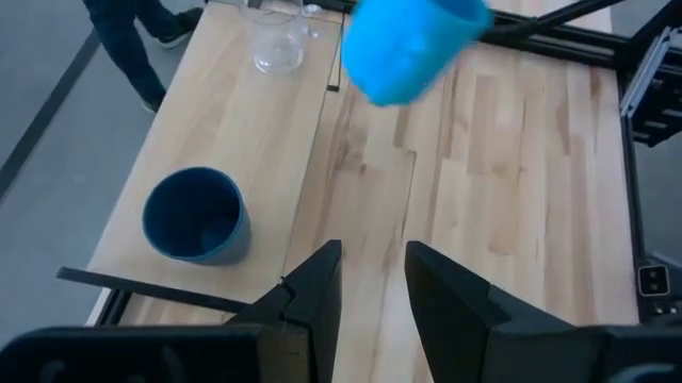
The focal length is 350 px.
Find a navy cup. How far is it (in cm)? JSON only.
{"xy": [196, 216], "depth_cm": 34.1}
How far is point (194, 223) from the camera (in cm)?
34.3
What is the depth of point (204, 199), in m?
0.327
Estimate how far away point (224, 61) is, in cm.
45.5
